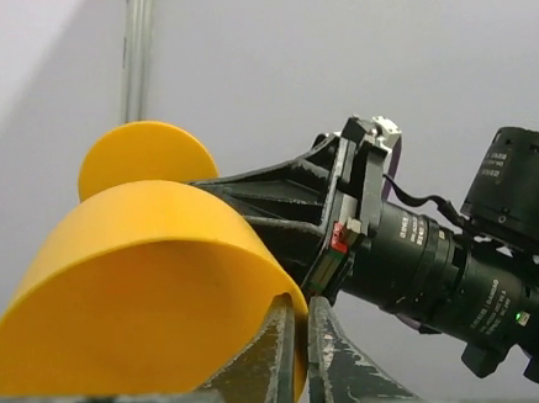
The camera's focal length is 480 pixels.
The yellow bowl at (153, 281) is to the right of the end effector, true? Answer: No
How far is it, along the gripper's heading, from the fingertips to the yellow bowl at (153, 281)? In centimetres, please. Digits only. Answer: 1.2
